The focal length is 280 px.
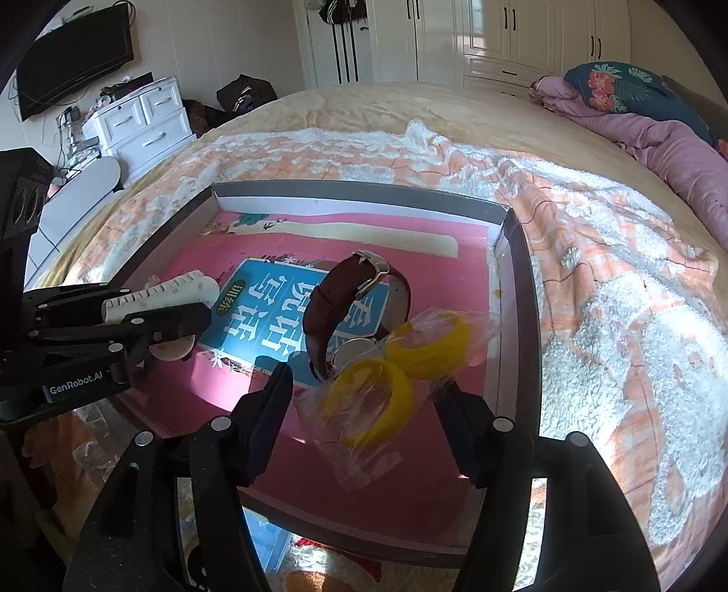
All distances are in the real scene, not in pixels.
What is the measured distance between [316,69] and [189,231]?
3.36 m

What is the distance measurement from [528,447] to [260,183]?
0.28 meters

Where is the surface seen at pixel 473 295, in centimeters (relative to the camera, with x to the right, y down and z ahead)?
(7.6, -0.2, 17.9)

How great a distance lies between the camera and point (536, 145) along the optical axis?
41.6 centimetres

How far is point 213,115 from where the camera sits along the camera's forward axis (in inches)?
49.49

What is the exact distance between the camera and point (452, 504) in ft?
0.32

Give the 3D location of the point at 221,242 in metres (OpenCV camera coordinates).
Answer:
(-0.133, -0.053, 0.237)

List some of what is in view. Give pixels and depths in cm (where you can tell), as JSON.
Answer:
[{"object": "TV", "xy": [73, 55]}, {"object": "orange-and-white fleece blanket", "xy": [614, 273]}, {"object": "holder", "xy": [173, 292], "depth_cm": 13.1}, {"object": "brown-strapped watch", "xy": [355, 292], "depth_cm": 9.7}]

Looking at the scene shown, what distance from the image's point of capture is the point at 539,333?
0.373 ft

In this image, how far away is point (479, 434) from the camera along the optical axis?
68 millimetres

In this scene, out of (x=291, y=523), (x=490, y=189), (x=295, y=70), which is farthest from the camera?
(x=295, y=70)

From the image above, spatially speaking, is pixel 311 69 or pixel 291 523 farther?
pixel 311 69

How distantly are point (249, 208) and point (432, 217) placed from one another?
0.18 m

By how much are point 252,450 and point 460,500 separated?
0.10 metres

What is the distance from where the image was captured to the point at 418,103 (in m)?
0.66

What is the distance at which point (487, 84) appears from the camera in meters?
1.63

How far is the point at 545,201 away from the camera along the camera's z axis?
203 millimetres

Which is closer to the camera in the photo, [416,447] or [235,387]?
[416,447]
